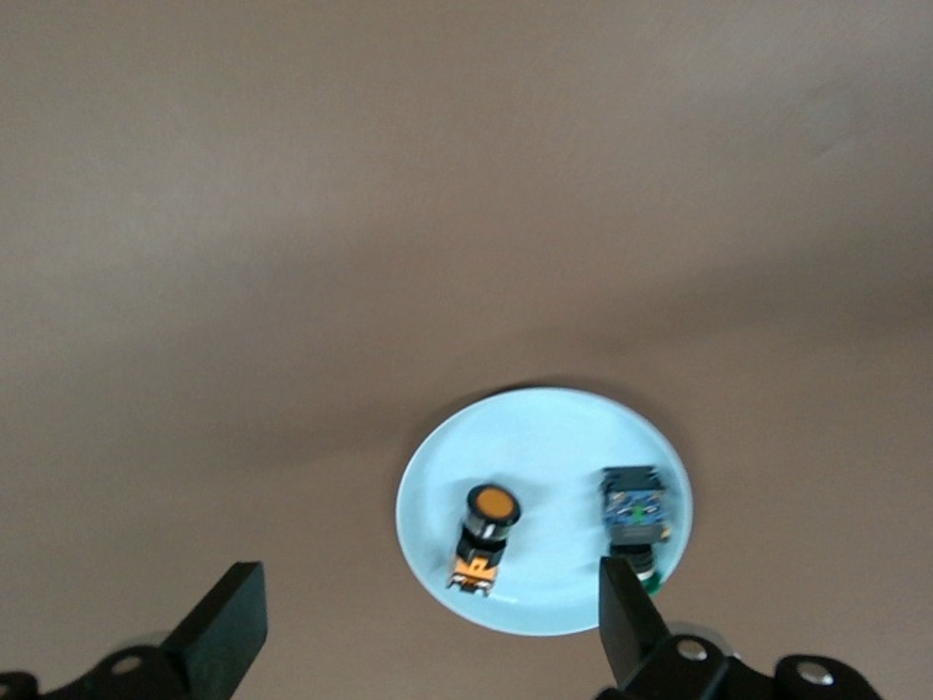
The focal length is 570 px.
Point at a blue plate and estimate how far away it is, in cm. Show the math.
Pixel: (545, 441)
Edge pixels: (425, 587), (657, 432)
Apparent size = √((657 - 425)² + (587 - 432)²) = 279 px
Actual size ≈ 18.2 cm
Distance = focal length × actual size / apparent size = 570 × 18.2 / 279 = 37.2 cm
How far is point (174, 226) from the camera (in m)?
0.321
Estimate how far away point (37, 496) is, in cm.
38.9
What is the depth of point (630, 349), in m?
0.331
